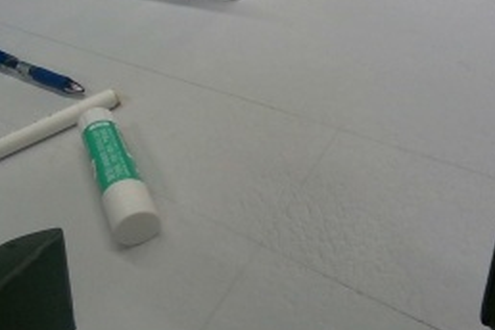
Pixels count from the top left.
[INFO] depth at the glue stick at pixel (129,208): 21 centimeters
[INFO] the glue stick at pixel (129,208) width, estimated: 2 centimeters
